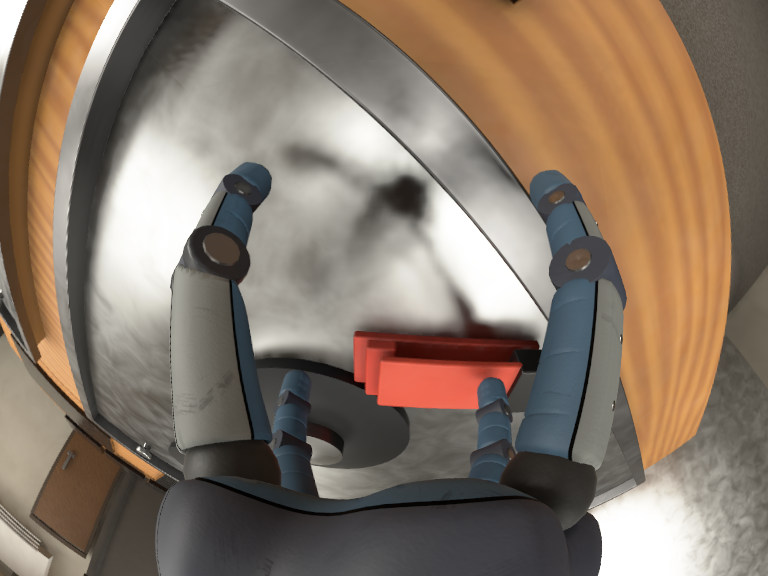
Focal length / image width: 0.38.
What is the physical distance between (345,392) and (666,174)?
0.350 meters

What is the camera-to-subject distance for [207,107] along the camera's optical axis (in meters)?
0.123

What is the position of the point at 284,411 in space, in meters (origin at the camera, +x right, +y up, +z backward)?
(-0.052, -0.065, -0.137)

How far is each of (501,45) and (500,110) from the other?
4.9 centimetres

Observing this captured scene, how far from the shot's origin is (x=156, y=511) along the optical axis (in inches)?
69.35

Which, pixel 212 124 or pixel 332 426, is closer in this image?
pixel 212 124

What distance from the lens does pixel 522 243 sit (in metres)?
0.129

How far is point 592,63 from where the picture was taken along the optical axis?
12.7 centimetres

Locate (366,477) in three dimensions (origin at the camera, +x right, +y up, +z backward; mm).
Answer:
(-25, -275, -359)

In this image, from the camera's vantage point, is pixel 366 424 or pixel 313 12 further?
pixel 366 424

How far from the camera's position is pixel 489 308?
0.187 metres

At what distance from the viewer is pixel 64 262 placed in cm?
15.2

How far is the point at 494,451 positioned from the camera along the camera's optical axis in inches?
4.37

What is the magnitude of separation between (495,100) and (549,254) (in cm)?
11.3

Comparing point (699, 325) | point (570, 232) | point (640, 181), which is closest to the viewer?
point (570, 232)

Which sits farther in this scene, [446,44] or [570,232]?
[446,44]

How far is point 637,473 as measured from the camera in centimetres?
37.3

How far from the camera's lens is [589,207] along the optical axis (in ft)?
0.621

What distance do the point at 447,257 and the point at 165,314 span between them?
24.4cm

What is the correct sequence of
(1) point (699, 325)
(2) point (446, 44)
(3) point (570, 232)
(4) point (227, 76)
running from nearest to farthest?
(3) point (570, 232)
(4) point (227, 76)
(2) point (446, 44)
(1) point (699, 325)

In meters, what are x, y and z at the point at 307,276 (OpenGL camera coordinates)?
(-0.049, 0.007, -0.181)

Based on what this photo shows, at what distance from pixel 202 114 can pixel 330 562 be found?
195mm

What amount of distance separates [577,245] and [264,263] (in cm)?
17.2
